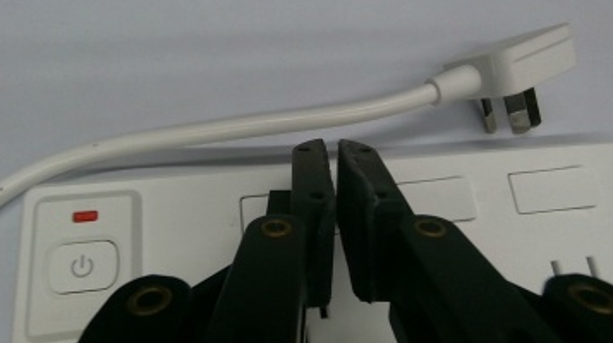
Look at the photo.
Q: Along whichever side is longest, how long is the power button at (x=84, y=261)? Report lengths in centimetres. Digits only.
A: 1.8
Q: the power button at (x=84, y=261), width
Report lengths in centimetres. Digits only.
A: 1.2
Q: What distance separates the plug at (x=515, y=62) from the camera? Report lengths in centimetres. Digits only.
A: 12.4
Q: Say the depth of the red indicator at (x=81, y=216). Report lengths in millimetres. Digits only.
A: 104
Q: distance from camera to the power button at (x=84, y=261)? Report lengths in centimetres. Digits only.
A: 10.1
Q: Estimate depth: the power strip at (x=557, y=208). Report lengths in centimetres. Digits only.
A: 12.1
